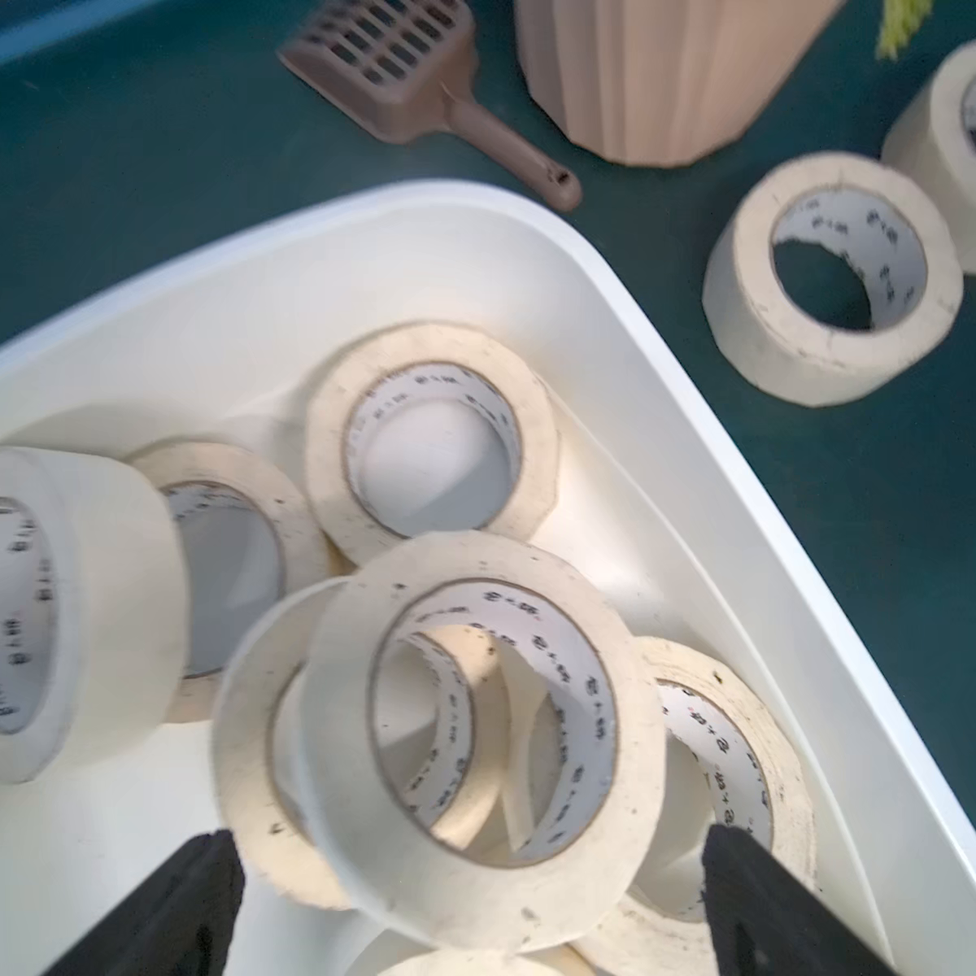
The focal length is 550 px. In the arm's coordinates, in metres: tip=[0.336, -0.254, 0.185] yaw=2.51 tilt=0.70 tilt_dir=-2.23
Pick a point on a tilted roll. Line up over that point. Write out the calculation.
Tilted roll: pixel (481, 742)
Going straight down, the gripper lands at: (465, 718)
Gap right in the image: about 0.006 m
Gap up in the image: about -0.009 m
Image right, in the arm's axes = (cos(yaw), sin(yaw)) = (cos(2.51), sin(2.51)) = (-0.807, 0.590)
Image up, in the arm's axes = (-sin(yaw), cos(yaw)) = (-0.590, -0.807)
Move = gap right * image right + gap up * image up = 0.006 * (-0.807, 0.590) + (-0.009) * (-0.590, -0.807) = (0.000, 0.011) m
Target = tip + move = (0.336, -0.254) + (0.000, 0.011) = (0.336, -0.243) m
Distance to move = sqrt(0.000^2 + 0.011^2) = 0.011 m
Lined up to begin with (within 0.02 m)? 0.011 < 0.02, so yes
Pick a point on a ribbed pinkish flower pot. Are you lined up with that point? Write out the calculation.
Ribbed pinkish flower pot: pixel (649, 76)
Going straight down, the gripper lands at: (465, 718)
Gap right in the image: about 0.085 m
Gap up in the image: about 0.270 m
Image right, in the arm's axes = (cos(yaw), sin(yaw)) = (cos(2.51), sin(2.51)) = (-0.807, 0.590)
Image up, in the arm's axes = (-sin(yaw), cos(yaw)) = (-0.590, -0.807)
Move = gap right * image right + gap up * image up = 0.085 * (-0.807, 0.590) + 0.270 * (-0.590, -0.807) = (-0.228, -0.168) m
Target = tip + move = (0.336, -0.254) + (-0.228, -0.168) = (0.108, -0.422) m
Distance to move = sqrt((-0.228)^2 + (-0.168)^2) = 0.283 m
Lined up (within 0.02 m)? 0.283 >= 0.02, so no
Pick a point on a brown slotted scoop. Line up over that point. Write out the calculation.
Brown slotted scoop: pixel (410, 68)
Going straight down, the gripper lands at: (465, 718)
Gap right in the image: about -0.032 m
Gap up in the image: about 0.315 m
Image right, in the arm's axes = (cos(yaw), sin(yaw)) = (cos(2.51), sin(2.51)) = (-0.807, 0.590)
Image up, in the arm's axes = (-sin(yaw), cos(yaw)) = (-0.590, -0.807)
Move = gap right * image right + gap up * image up = -0.032 * (-0.807, 0.590) + 0.315 * (-0.590, -0.807) = (-0.160, -0.273) m
Target = tip + move = (0.336, -0.254) + (-0.160, -0.273) = (0.176, -0.527) m
Distance to move = sqrt((-0.160)^2 + (-0.273)^2) = 0.316 m
Lined up to begin with (within 0.02 m)? 0.316 >= 0.02, so no
